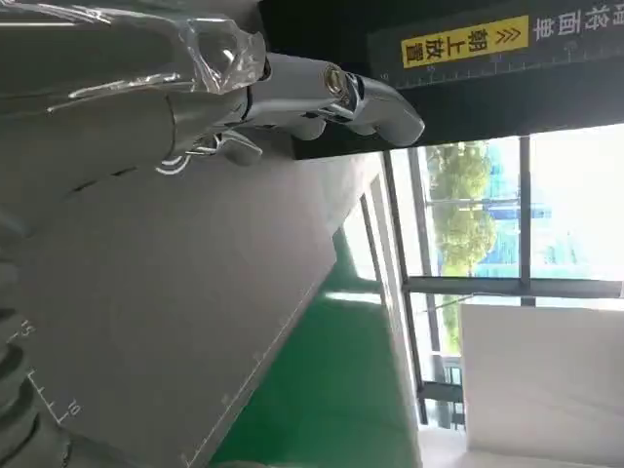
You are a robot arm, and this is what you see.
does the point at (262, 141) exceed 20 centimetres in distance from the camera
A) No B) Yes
B
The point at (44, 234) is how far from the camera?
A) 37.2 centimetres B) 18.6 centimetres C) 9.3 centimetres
B
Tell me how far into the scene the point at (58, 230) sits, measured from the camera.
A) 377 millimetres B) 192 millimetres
B
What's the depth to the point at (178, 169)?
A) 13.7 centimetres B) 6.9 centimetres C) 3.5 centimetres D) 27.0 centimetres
D
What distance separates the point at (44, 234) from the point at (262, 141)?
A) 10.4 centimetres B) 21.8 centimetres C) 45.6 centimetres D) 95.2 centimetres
B
